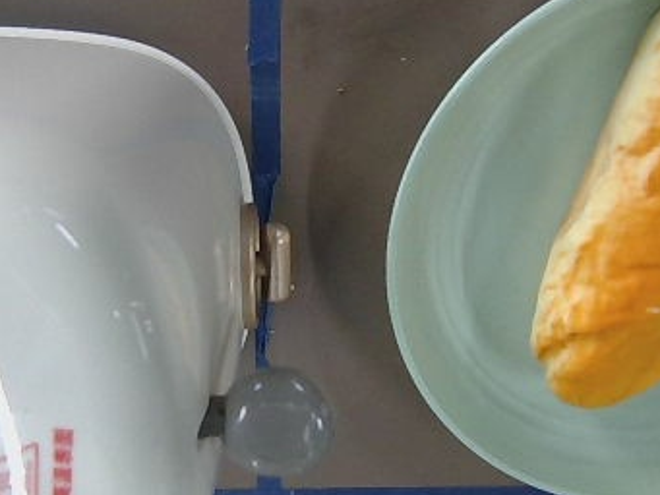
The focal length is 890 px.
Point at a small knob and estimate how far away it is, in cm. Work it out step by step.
Location: (277, 416)
Endpoints: (225, 421), (333, 421)
Size in the image = 333 - 225 = 108 px
Physical size: about 2.2 cm
Depth = focal length * physical size / size in the image = 890 * 2.2 / 108 = 18.1 cm
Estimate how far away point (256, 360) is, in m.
0.342
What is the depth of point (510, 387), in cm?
33.9
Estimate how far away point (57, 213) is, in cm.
15.9
